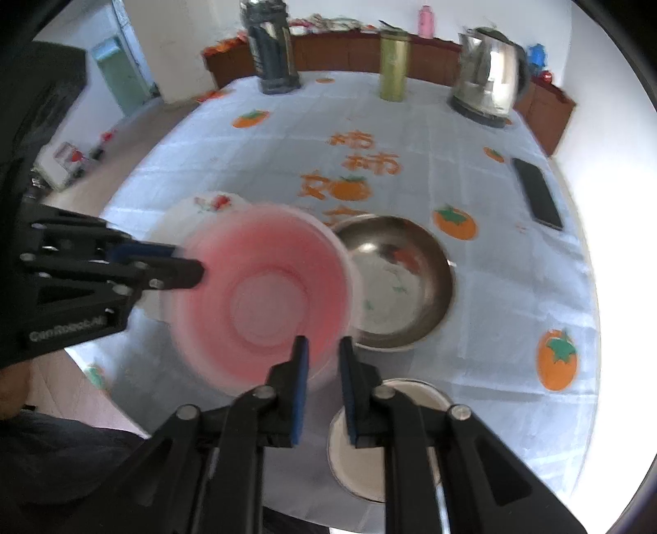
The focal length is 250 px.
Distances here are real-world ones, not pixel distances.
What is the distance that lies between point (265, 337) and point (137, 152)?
140.77 inches

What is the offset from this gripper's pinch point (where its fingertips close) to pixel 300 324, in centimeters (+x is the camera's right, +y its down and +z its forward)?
(-1.4, -0.9, 2.6)

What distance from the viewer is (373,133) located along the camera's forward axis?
1.277 ft

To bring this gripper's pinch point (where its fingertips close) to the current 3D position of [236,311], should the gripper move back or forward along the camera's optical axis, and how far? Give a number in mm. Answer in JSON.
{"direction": "forward", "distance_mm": 27}

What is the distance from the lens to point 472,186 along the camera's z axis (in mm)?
315

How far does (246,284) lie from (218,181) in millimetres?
301

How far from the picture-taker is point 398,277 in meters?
0.237

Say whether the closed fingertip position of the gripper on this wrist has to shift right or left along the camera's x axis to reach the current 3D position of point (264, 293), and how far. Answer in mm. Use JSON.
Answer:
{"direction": "left", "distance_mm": 37}

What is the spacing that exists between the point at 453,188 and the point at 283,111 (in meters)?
0.397

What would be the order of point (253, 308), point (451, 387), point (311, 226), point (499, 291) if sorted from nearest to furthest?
1. point (311, 226)
2. point (253, 308)
3. point (451, 387)
4. point (499, 291)

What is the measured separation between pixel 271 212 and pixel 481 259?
0.256 metres

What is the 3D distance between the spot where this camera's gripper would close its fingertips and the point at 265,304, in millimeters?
52

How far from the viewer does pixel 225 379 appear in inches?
5.24

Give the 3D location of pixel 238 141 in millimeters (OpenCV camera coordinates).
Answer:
(-164, -277, 426)

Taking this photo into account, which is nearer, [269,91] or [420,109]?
[420,109]

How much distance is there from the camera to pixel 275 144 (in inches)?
15.82

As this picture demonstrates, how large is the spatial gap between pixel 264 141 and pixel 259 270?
36.4 centimetres

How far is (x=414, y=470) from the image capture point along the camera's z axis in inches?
1.68

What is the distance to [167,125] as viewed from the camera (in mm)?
2471

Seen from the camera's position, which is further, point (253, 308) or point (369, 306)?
point (369, 306)

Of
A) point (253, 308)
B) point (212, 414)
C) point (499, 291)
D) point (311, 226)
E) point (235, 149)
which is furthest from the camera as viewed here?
point (235, 149)

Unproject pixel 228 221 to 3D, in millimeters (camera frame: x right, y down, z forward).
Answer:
(-54, -35, 137)

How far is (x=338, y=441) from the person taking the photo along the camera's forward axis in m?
0.160

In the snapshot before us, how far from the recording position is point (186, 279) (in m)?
0.131

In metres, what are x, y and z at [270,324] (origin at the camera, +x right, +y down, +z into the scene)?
(-0.033, 0.028, 0.158)

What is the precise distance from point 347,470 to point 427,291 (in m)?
0.166

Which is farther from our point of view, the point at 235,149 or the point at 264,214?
the point at 235,149
